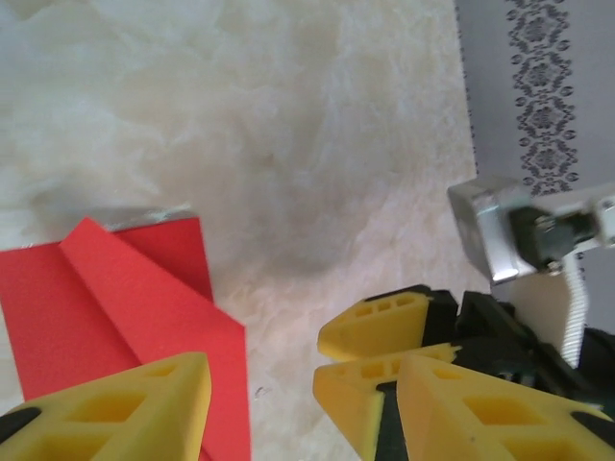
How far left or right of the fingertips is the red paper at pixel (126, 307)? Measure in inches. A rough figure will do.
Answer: 3 in left.
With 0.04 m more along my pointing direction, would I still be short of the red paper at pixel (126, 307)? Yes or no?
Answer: Yes.
